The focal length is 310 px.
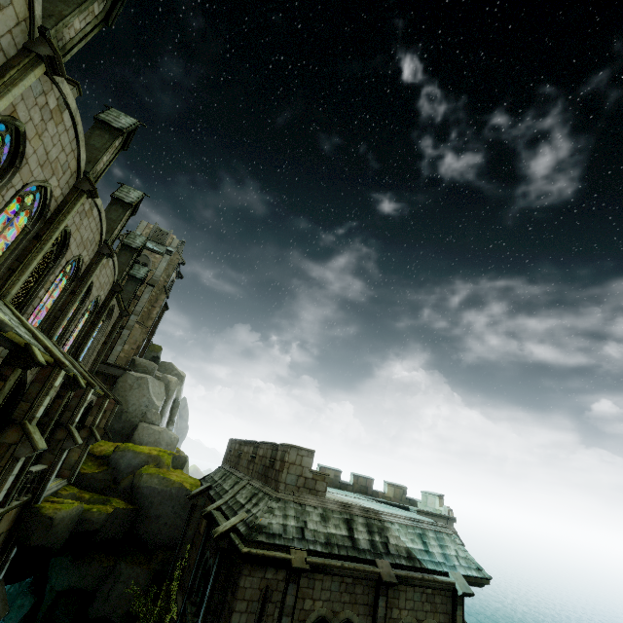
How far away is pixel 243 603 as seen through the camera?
1030 cm

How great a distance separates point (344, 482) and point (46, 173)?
29807 mm

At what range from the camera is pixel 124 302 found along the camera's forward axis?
97.6 ft

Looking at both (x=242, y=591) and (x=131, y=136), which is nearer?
(x=242, y=591)

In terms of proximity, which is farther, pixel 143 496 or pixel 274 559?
pixel 143 496

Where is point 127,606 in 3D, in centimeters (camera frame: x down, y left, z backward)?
(1664, 1039, -1755)

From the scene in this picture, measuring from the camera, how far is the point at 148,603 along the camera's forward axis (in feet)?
57.9

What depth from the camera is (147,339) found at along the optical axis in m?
37.2

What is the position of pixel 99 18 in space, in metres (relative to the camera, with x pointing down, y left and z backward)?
(-10.56, 7.62, -11.21)

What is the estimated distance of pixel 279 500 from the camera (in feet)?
41.5

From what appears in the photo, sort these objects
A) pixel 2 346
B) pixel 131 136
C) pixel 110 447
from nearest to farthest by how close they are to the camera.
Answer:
pixel 2 346
pixel 131 136
pixel 110 447

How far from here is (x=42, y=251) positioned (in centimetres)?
1293

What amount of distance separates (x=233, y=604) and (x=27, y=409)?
966cm

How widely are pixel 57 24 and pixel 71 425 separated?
1670 centimetres

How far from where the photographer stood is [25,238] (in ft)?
40.8

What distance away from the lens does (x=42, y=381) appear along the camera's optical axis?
1136 cm

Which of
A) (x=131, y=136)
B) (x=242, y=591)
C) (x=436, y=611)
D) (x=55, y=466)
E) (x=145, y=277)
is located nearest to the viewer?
(x=242, y=591)

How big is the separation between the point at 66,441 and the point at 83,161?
13531 millimetres

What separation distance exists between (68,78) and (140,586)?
27.8 meters

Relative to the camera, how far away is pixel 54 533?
14.9 metres

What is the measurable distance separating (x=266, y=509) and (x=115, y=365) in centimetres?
2503

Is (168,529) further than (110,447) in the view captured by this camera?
No

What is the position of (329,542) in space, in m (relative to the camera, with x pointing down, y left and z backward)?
(9.07, -0.71, -12.22)
